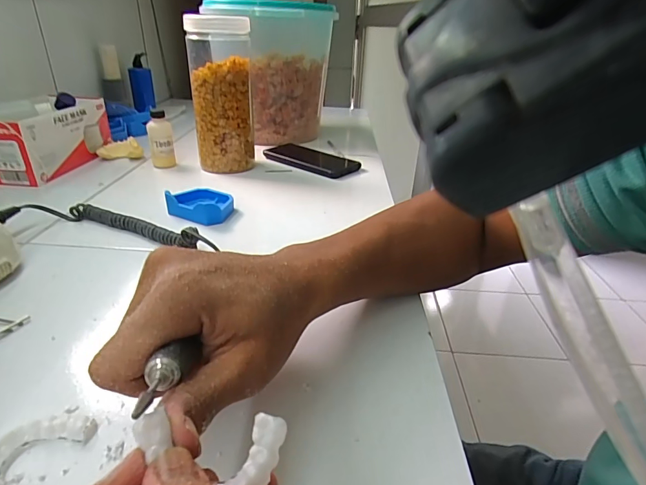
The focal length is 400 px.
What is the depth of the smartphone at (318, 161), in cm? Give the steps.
Edges: (267, 148), (355, 172)
True size parallel to the image plane: about 15.7 cm
Size in pixels = sqrt((355 - 267)^2 + (172 - 148)^2) = 91 px
Distance from the camera = focal length * true size / size in pixels = 400 * 15.7 / 91 = 69.0 cm
